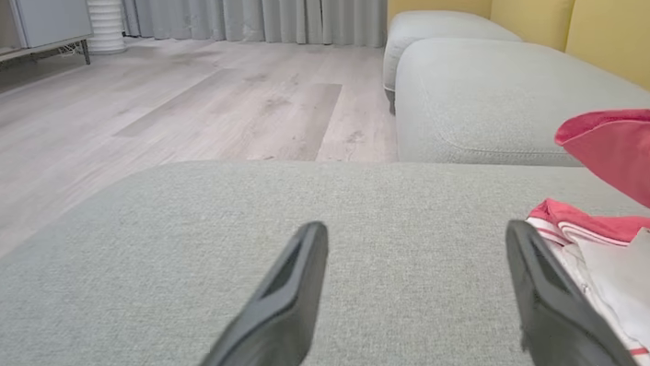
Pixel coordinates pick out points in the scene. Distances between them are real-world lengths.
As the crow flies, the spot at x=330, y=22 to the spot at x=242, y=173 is 3.5 meters.
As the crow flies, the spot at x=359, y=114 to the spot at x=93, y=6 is 2.1 meters.
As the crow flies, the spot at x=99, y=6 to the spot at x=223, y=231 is 3.3 meters.
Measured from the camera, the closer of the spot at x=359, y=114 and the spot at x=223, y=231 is the spot at x=223, y=231.
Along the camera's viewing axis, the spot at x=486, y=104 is 0.7 meters out.
